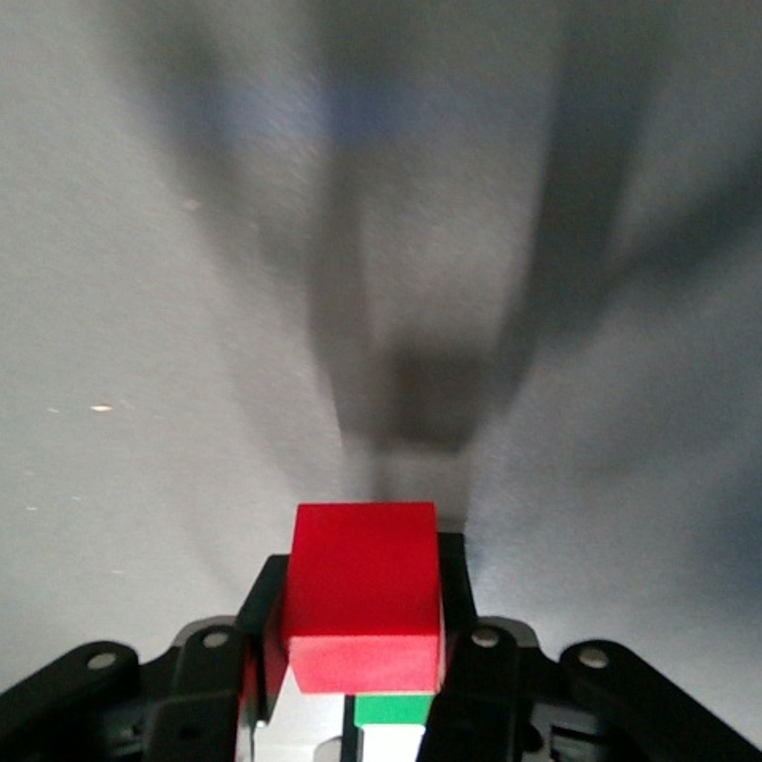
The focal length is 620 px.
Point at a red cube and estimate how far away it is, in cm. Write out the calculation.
Position in the image: (362, 604)
Opposite edges: (362, 504), (362, 692)
Apparent size = 692 - 504 = 188 px
Physical size ≈ 4.2 cm
Distance from the camera = focal length · physical size / apparent size = 620 · 4.2 / 188 = 13.9 cm
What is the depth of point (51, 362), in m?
0.155
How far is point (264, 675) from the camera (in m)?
0.128
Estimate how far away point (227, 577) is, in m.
0.248
